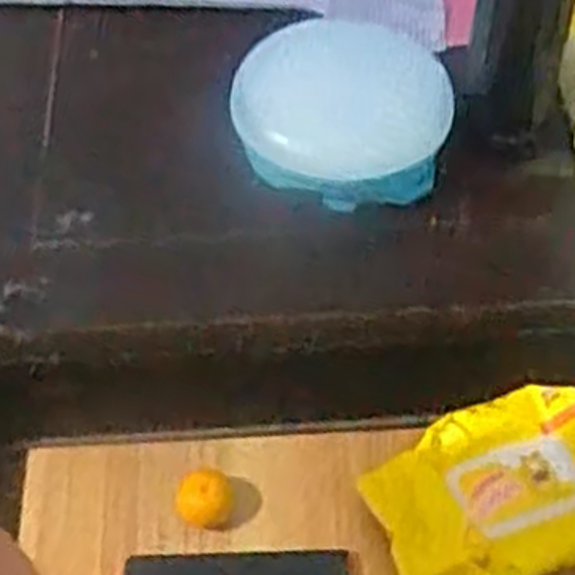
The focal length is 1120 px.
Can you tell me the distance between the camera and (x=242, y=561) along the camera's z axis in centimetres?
84.2

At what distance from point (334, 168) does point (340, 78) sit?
0.113 m

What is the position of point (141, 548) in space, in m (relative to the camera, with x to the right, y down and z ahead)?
(-0.110, 0.198, 0.855)

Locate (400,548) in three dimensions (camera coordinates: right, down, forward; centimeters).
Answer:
(8.2, 19.0, 81.8)

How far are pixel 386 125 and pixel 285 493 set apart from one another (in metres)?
0.306

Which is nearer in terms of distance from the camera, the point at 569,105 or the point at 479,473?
the point at 479,473

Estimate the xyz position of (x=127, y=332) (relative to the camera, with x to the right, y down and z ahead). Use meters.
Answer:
(-0.126, 0.035, 0.886)

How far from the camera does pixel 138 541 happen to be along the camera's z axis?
2.809ft

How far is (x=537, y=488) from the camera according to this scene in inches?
32.47

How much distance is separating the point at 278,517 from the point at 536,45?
1.532 ft

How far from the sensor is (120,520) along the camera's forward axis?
0.862m

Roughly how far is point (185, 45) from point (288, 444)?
1.505 feet

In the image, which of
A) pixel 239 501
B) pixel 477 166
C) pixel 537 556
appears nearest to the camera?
pixel 537 556

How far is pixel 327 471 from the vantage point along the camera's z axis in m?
0.870

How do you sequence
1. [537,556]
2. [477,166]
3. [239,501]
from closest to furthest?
[537,556] → [239,501] → [477,166]

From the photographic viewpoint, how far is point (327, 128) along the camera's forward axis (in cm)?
90.9

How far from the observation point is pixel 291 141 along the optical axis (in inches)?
35.24

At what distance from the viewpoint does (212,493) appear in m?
0.838

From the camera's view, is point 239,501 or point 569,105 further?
point 569,105

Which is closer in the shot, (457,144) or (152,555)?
(152,555)

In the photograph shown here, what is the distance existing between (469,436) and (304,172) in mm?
242

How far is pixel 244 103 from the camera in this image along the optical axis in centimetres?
93.6

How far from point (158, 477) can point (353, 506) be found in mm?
150
